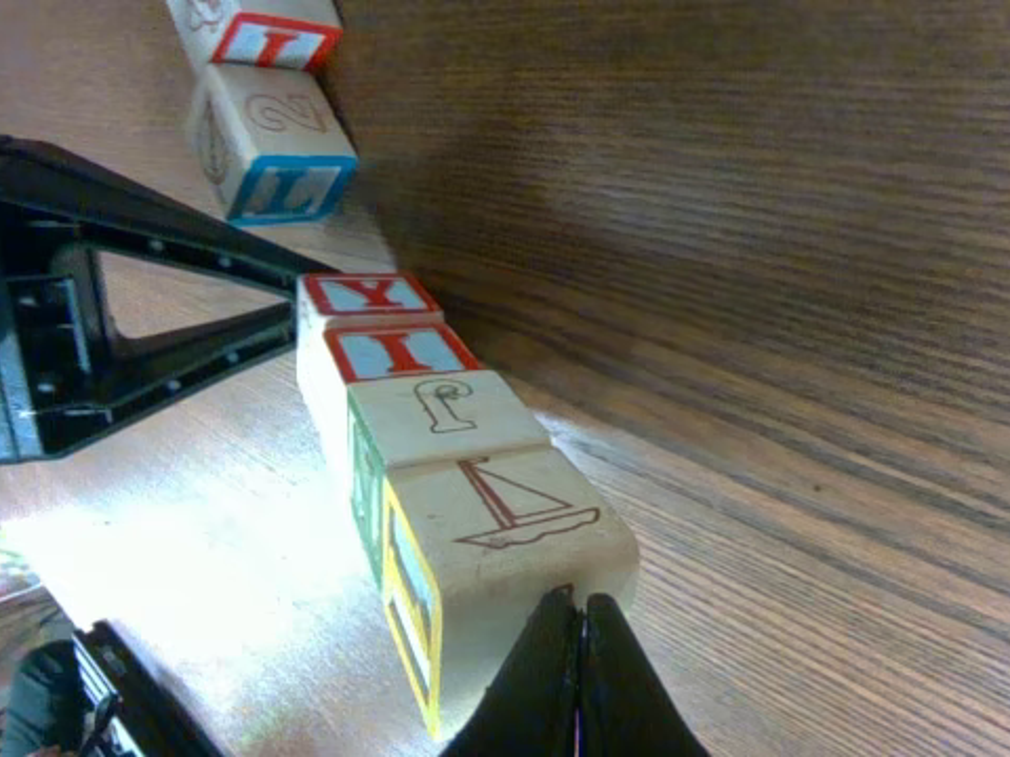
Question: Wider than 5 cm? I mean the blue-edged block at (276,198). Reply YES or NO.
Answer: NO

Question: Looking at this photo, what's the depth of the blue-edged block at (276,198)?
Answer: It's 0.190 m away.

